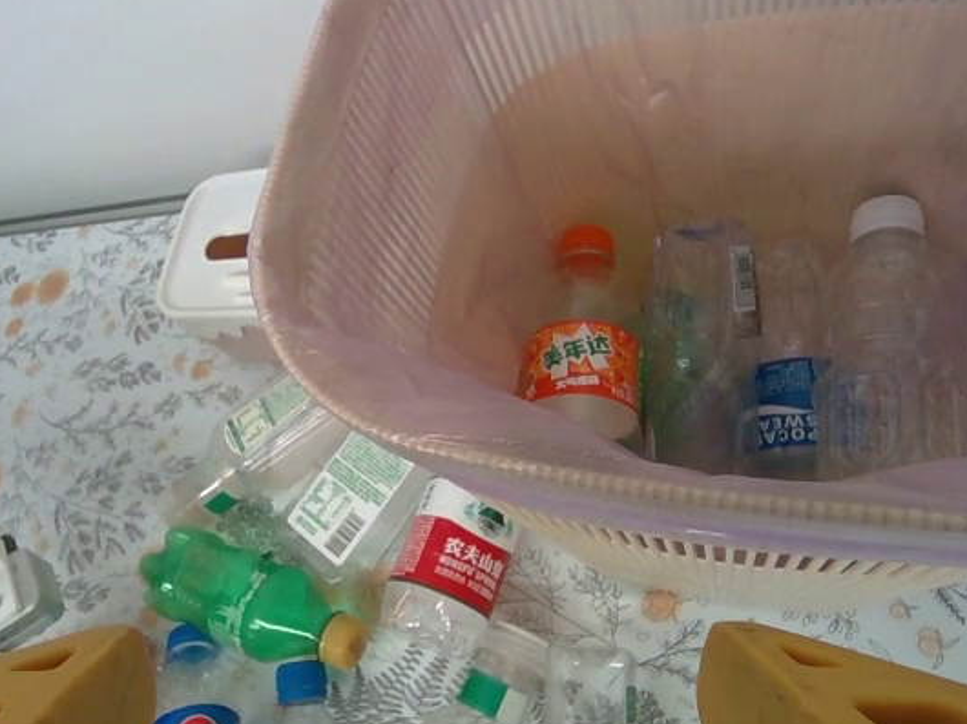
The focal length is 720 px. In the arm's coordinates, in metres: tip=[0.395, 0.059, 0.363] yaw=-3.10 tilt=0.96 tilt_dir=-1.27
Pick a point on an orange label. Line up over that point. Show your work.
Orange label: pixel (581, 345)
Going straight down, the gripper lands at: (649, 722)
Offset right in the picture ≈ 0.001 m
Offset up in the picture ≈ 0.165 m
Picture right, in the arm's axes = (cos(yaw), sin(yaw)) = (cos(-3.10), sin(-3.10)) = (-0.999, -0.042)
Picture up, in the arm's axes = (-sin(yaw), cos(yaw)) = (0.042, -0.999)
Move = offset right × picture right + offset up × picture up = 0.001 × (-0.999, -0.042) + 0.165 × (0.042, -0.999) = (0.006, -0.165) m
Goal = tip + move = (0.395, 0.059) + (0.006, -0.165) = (0.401, -0.106) m
Length of the move = √(0.006² + (-0.165)²) = 0.165 m
Lined up before moving (within 0.02 m)? 0.165 ≥ 0.02, so no
